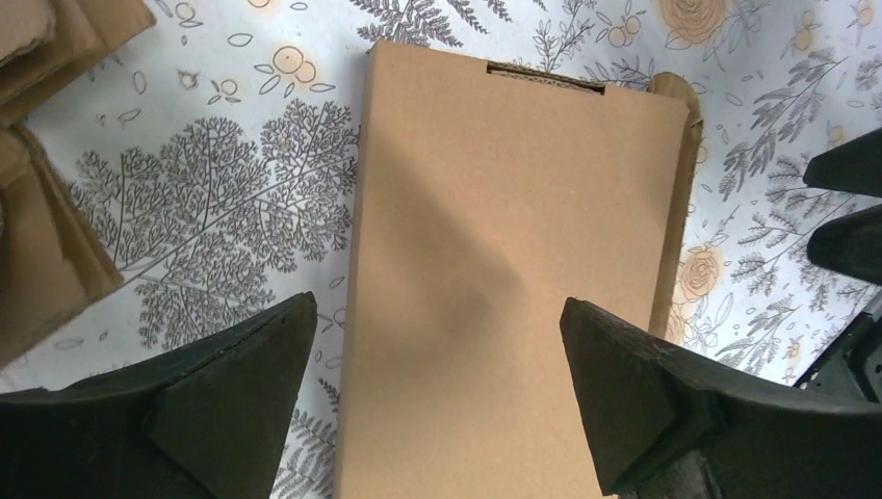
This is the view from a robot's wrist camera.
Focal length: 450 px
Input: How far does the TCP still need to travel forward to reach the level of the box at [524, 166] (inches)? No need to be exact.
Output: Close to 2 inches.
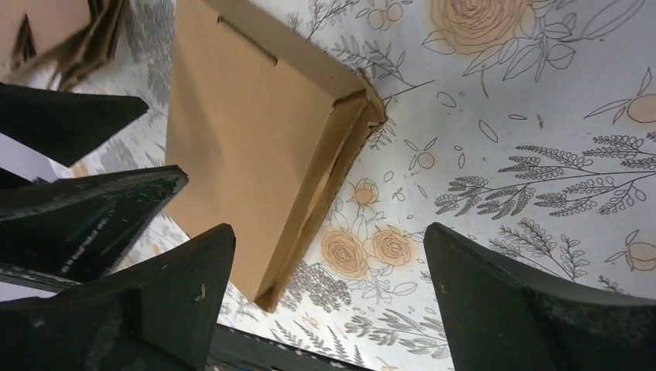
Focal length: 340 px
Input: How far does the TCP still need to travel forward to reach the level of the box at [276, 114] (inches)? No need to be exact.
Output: Close to 3 inches.
